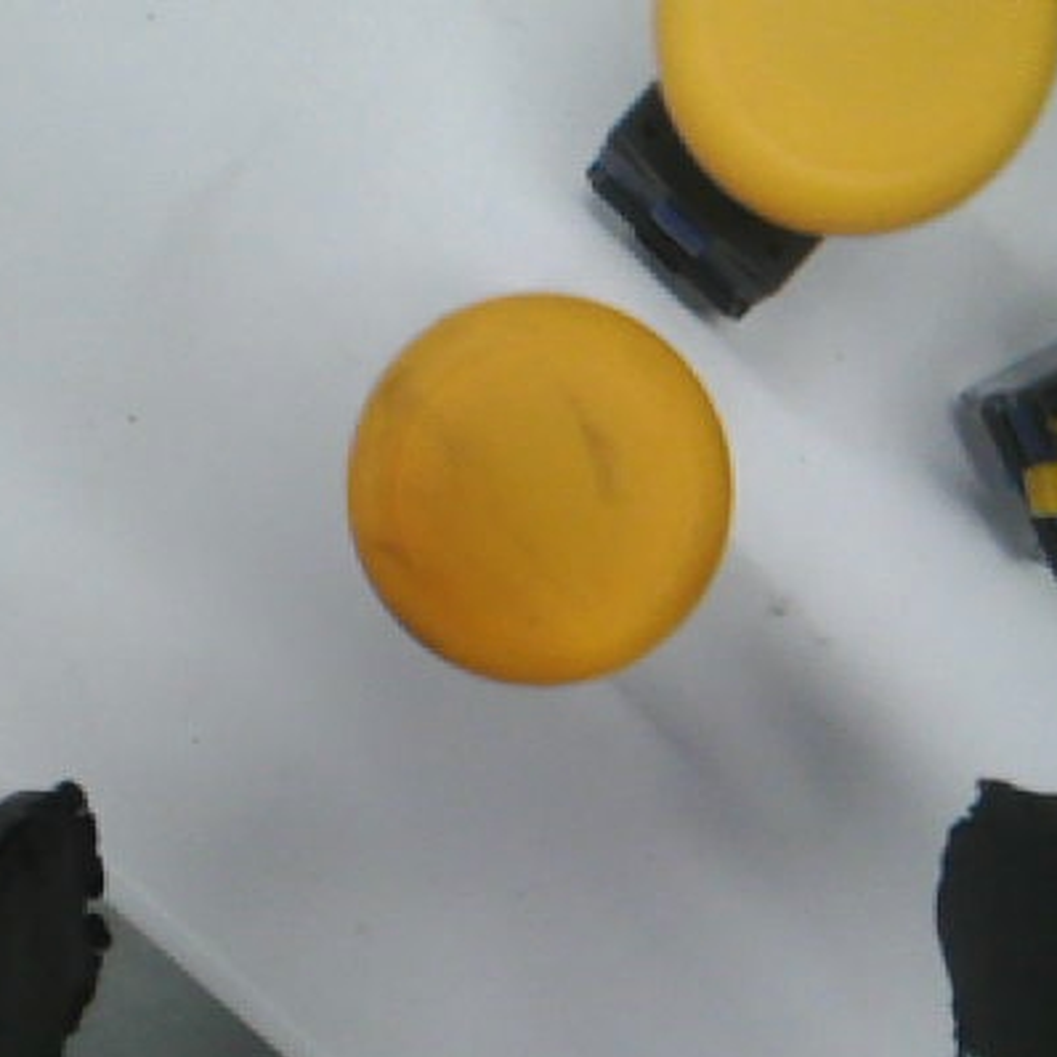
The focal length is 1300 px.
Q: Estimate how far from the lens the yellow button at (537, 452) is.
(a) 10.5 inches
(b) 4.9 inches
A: (b) 4.9 inches
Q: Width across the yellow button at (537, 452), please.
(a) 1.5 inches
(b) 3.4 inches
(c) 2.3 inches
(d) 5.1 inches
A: (a) 1.5 inches
